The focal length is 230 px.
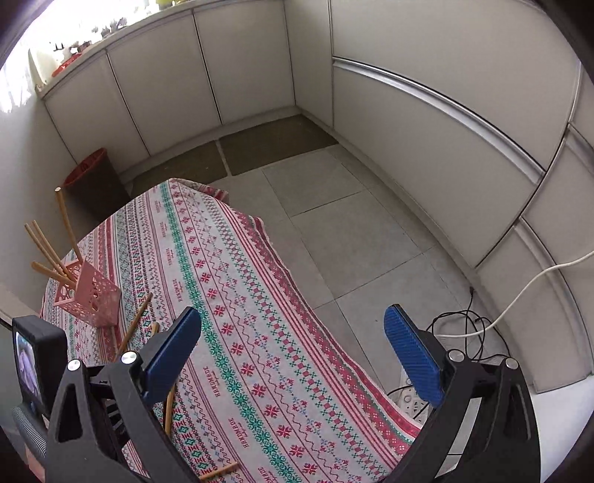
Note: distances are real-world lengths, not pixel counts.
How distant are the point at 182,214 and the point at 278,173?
522 mm

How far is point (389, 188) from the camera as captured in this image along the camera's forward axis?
74.7 cm

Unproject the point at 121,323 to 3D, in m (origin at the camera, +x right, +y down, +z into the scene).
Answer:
(-0.275, 0.125, 0.276)

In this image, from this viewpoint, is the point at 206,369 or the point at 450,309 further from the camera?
the point at 450,309

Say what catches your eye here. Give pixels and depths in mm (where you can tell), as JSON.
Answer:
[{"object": "red bin", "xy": [93, 178]}, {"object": "small screen", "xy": [28, 360]}, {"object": "power strip", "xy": [408, 398], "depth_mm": 360}]

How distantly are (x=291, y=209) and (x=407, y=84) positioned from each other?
514 millimetres

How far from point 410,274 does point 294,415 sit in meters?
0.490

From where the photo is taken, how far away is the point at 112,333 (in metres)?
0.265

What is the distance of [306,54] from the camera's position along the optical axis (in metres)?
0.706

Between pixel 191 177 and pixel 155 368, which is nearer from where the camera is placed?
pixel 155 368

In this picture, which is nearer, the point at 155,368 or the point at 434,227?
the point at 155,368

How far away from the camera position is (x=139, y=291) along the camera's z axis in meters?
0.307

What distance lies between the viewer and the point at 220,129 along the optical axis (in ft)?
3.379

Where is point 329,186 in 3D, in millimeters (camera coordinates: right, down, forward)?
(128, -207, 778)

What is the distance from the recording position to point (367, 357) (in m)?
0.457

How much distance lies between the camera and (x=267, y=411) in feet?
0.672

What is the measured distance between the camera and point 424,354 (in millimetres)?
68

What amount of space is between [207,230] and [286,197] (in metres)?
0.442
